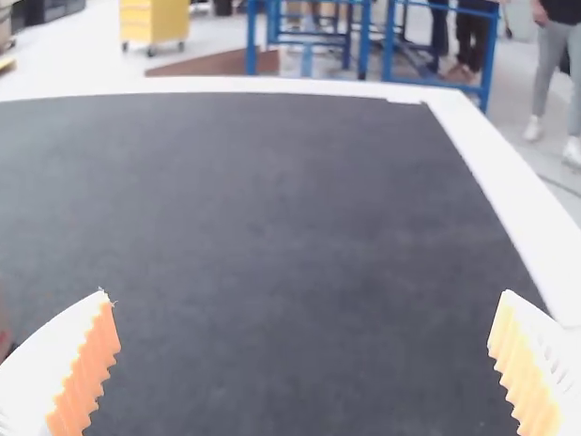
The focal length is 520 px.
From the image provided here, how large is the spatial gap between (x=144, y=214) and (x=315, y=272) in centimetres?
20.2

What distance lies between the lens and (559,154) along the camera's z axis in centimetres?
317.7

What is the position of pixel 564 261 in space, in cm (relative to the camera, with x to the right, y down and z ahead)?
(30.2, 4.7, 49.6)

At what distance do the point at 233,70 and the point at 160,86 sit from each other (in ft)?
8.296

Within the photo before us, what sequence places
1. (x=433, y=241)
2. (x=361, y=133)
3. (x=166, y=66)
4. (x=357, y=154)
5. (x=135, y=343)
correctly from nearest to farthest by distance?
(x=135, y=343)
(x=433, y=241)
(x=357, y=154)
(x=361, y=133)
(x=166, y=66)

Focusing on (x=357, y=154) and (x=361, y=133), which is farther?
(x=361, y=133)

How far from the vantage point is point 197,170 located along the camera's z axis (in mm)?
638

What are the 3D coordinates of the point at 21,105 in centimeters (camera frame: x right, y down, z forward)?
(-57.5, -24.2, 93.3)

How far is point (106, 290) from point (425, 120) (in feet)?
2.080

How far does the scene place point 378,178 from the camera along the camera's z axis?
0.638 m

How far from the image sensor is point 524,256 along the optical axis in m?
0.502

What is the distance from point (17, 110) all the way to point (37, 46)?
6.069m

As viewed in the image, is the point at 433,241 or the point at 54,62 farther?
the point at 54,62

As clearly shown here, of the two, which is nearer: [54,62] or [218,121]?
[218,121]

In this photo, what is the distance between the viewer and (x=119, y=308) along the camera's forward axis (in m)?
0.400

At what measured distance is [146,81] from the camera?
1.052 m

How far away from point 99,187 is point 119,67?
14.242 feet

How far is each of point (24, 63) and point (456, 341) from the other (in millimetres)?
5933

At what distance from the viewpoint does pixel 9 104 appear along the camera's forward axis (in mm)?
951

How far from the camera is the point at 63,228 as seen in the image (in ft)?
1.654

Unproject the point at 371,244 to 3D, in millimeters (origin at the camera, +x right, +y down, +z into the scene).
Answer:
(78, 26, 501)

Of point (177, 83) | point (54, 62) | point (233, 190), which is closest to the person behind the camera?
point (233, 190)

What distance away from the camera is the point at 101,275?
43.7cm
